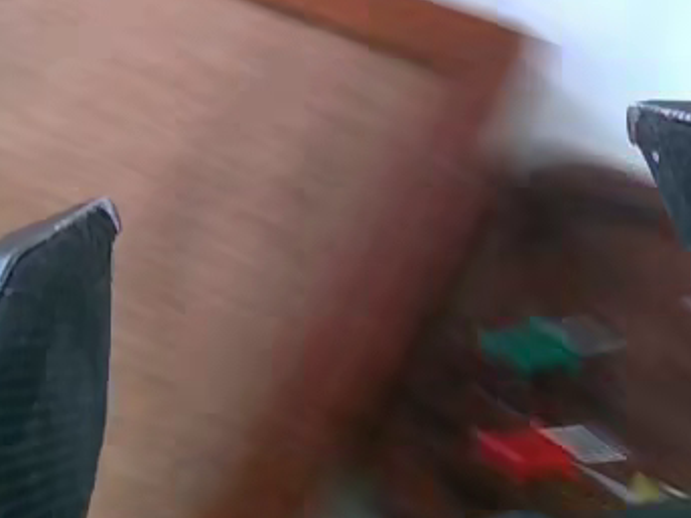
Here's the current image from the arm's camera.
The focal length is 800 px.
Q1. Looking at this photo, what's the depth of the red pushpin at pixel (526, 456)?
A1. 14.1 centimeters

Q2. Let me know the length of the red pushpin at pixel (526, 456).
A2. 1.5 centimeters

